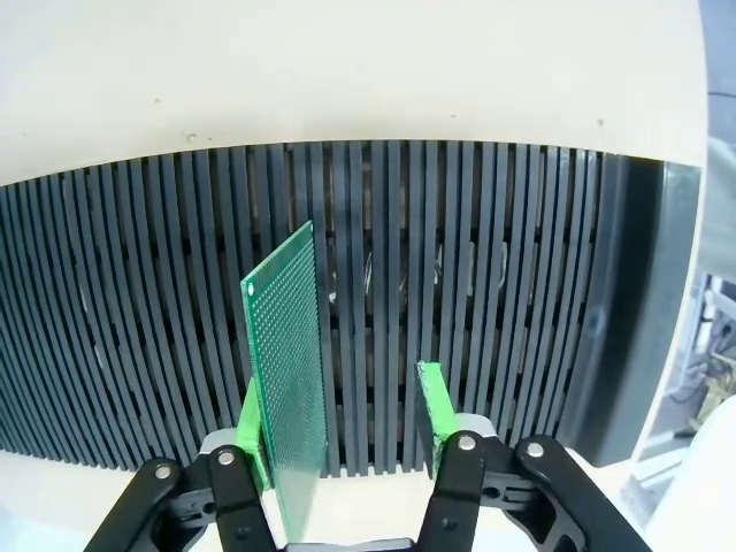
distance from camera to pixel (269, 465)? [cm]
11.4 centimetres
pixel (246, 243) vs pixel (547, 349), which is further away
pixel (547, 349)
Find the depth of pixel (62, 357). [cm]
18.5 centimetres
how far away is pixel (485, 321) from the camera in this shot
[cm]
19.8 centimetres
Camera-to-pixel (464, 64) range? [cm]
17.6 centimetres
